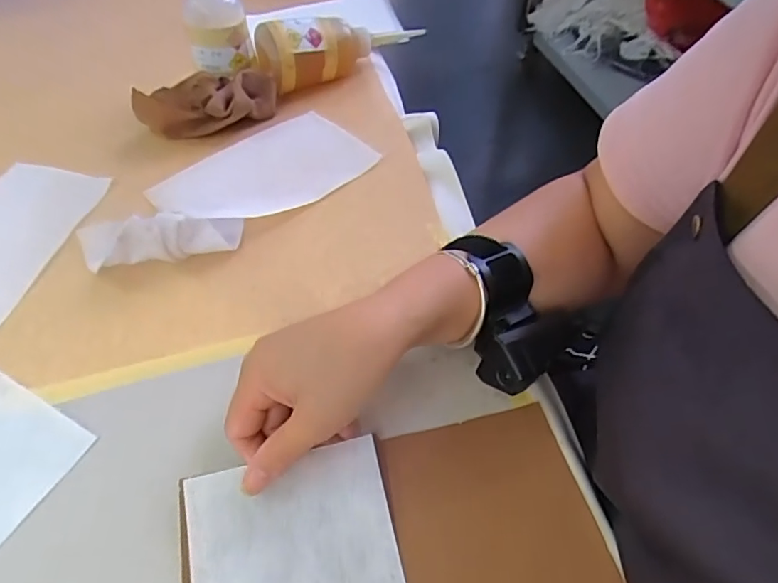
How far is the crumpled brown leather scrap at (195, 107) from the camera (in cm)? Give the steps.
Opposite edges: (136, 118), (275, 83)
Actual span ≈ 13.5 cm
Span in the image = √((275 − 136)² + (118 − 83)²) = 143 px
Focal length ≈ 530 px
Depth = focal length × actual span / span in the image = 530 × 13.5 / 143 = 50.0 cm
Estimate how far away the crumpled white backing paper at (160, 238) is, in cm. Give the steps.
Opposite edges: (82, 249), (243, 225)
Actual span ≈ 12.4 cm
Span in the image = √((243 − 82)² + (249 − 225)²) = 163 px
Depth = focal length × actual span / span in the image = 530 × 12.4 / 163 = 40.3 cm
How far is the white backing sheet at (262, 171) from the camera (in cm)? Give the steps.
Opposite edges: (160, 211), (346, 131)
Actual span ≈ 17.7 cm
Span in the image = √((346 − 160)² + (211 − 131)²) = 202 px
Depth = focal length × actual span / span in the image = 530 × 17.7 / 202 = 46.4 cm
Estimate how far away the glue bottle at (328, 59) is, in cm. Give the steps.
Opposite edges: (268, 74), (424, 29)
Actual span ≈ 16.7 cm
Span in the image = √((424 − 268)² + (74 − 29)²) = 162 px
Depth = focal length × actual span / span in the image = 530 × 16.7 / 162 = 54.6 cm
